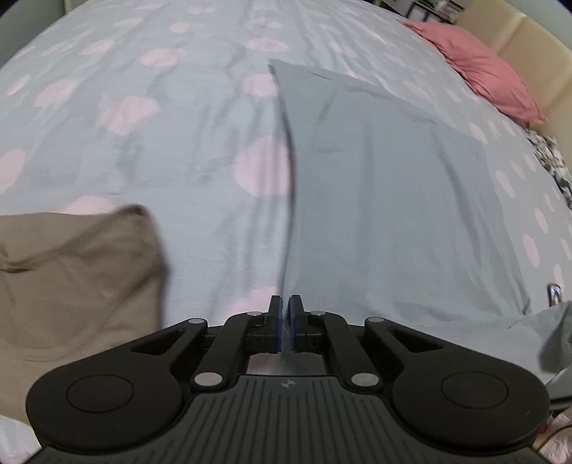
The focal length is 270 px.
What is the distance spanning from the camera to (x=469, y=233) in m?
0.299

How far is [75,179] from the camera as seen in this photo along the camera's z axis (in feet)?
0.652

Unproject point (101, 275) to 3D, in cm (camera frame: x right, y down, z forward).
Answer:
(-12.4, 2.3, 14.7)

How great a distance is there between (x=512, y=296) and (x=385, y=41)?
2.474 feet

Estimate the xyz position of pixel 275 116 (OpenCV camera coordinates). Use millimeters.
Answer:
(-14, -144, 288)

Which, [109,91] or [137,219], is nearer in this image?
[137,219]

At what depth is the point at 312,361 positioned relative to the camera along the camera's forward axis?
0.173 meters

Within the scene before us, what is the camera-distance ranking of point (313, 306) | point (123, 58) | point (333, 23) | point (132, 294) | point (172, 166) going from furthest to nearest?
point (333, 23), point (123, 58), point (172, 166), point (313, 306), point (132, 294)

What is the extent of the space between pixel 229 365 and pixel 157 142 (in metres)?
0.247

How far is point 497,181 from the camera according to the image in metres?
0.400

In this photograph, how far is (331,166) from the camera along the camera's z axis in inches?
10.77

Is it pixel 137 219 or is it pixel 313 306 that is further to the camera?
pixel 313 306

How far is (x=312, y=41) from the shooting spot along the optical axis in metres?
0.439

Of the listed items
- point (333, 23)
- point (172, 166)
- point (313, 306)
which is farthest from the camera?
point (333, 23)

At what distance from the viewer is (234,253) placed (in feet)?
0.688

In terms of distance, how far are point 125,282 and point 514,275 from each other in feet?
1.569

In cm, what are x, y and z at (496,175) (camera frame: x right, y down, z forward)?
(42.7, -13.4, 41.2)

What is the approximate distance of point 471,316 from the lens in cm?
24.4

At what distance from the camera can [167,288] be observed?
0.609 feet

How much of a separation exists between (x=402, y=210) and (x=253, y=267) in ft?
0.581

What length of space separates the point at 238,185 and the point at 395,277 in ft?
0.554

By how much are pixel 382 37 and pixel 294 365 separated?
89.1 centimetres
